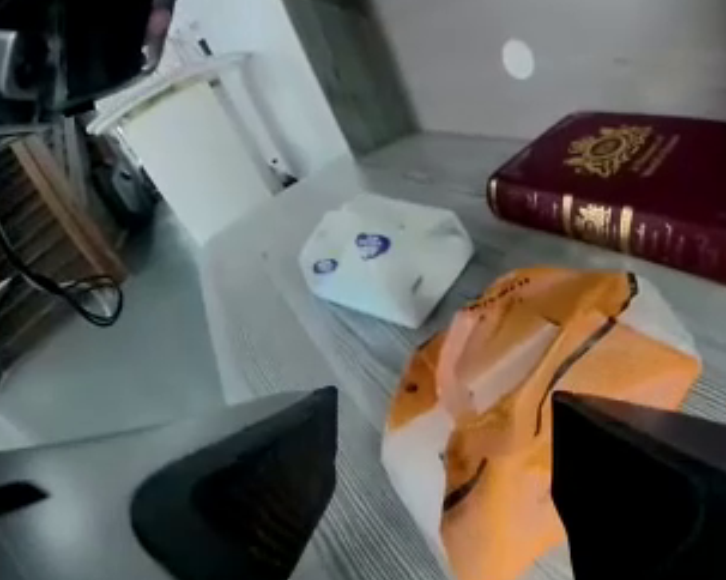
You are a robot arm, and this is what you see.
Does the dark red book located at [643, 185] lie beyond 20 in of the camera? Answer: No.
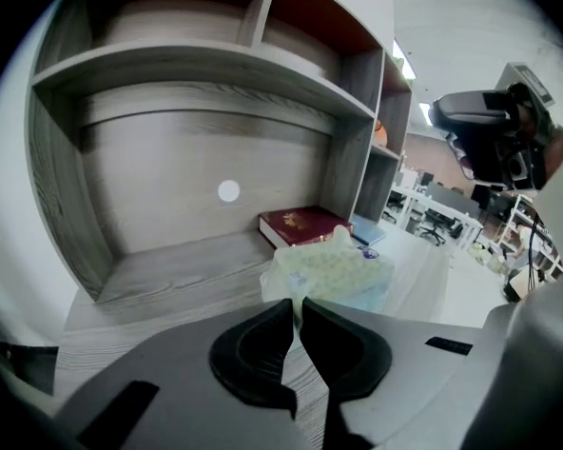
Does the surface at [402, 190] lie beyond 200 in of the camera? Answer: No.
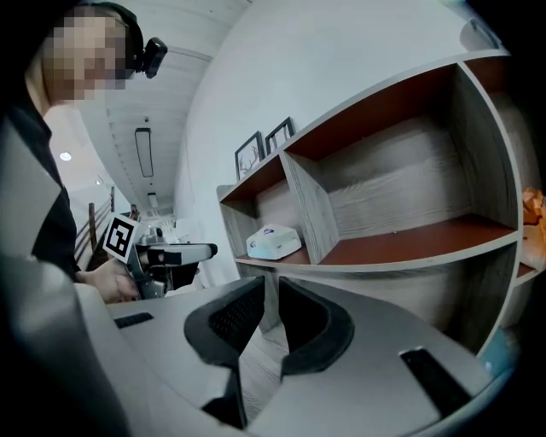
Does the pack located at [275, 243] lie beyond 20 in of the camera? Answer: No.
